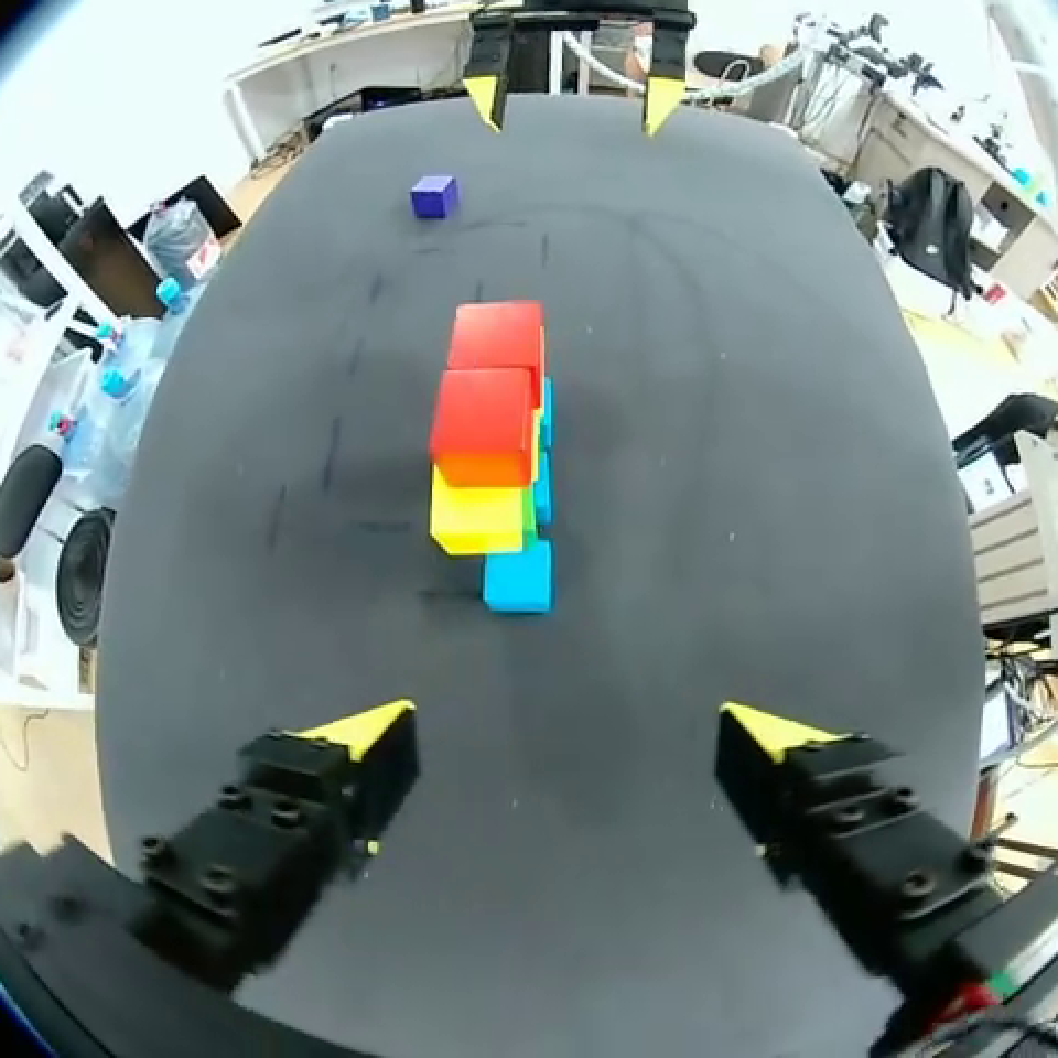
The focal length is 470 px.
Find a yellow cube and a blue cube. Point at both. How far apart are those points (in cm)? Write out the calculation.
Yellow cube: at (472, 519), depth ≈ 16.0 cm
Blue cube: at (516, 578), depth ≈ 21.3 cm
Gap in the image plane ≈ 2.7 cm
Depth gap = 21.3 − 16.0 = 5.3 cm
Straight-line distance = √(gap in the image plane² + depth gap²) = √(2.7² + 5.3²) = 5.9 cm
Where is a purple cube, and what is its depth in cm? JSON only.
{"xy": [435, 192], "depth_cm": 29.8}
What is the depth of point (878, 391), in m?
0.290
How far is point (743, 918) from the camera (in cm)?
19.1
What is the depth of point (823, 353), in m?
0.296
